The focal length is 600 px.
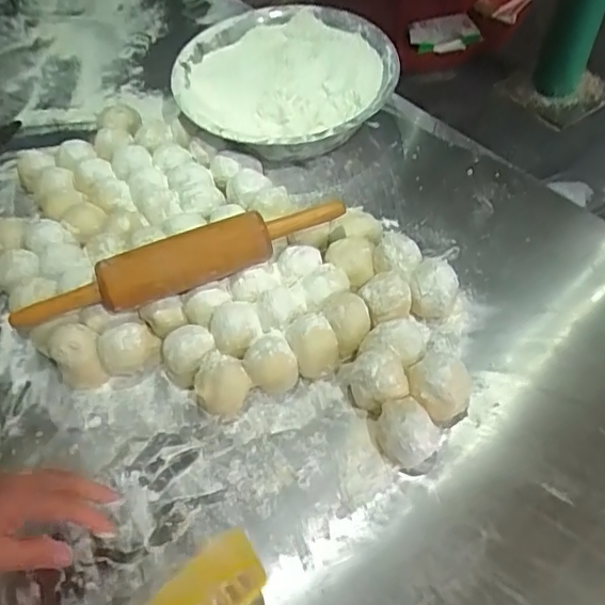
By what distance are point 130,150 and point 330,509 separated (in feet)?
1.626

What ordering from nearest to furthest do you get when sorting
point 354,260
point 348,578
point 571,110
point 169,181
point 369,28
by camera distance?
point 348,578 → point 354,260 → point 169,181 → point 369,28 → point 571,110

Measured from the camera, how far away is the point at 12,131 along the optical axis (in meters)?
0.835

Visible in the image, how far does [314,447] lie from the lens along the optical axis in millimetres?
560

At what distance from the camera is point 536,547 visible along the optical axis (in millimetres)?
505

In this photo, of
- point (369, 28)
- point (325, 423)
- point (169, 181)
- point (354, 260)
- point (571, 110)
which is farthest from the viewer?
point (571, 110)

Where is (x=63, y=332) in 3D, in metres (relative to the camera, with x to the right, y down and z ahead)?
(-0.229, 0.029, 0.577)

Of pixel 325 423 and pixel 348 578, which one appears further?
pixel 325 423

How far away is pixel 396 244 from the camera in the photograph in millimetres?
622

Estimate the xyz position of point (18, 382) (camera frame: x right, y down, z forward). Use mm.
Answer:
(-292, 82, 618)

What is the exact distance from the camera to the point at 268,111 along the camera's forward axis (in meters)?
0.762

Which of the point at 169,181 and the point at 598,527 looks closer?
the point at 598,527

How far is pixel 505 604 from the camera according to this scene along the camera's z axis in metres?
0.481

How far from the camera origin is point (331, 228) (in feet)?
2.199

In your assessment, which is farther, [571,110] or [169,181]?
[571,110]

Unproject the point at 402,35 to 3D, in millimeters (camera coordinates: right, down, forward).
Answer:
(341, -908, 2063)

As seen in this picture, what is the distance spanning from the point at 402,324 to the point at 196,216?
276mm

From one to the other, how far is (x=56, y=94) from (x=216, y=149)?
330 mm

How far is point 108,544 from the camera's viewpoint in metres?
0.517

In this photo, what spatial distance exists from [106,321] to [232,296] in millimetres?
128

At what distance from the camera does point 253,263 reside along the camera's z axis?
1.997 ft

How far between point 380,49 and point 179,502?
2.006ft

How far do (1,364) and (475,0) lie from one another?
2147mm
